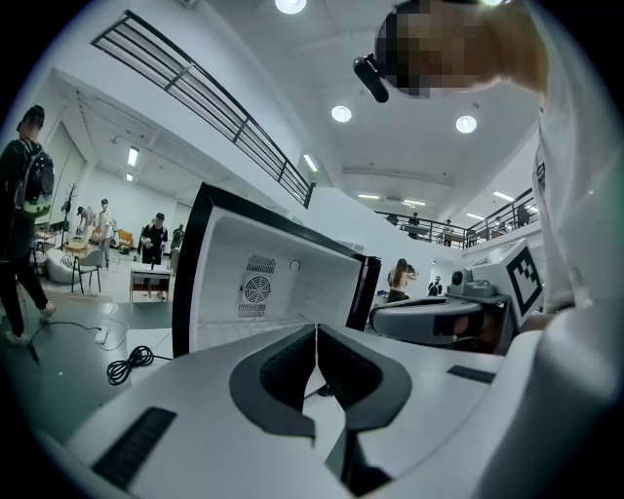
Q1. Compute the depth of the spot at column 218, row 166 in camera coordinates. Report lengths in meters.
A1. 2.13

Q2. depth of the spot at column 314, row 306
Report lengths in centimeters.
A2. 48

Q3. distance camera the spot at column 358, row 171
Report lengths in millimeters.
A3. 5204

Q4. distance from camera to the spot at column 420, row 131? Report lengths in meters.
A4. 2.71

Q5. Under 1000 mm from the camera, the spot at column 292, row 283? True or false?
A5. True

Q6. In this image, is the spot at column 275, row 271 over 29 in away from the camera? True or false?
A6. False

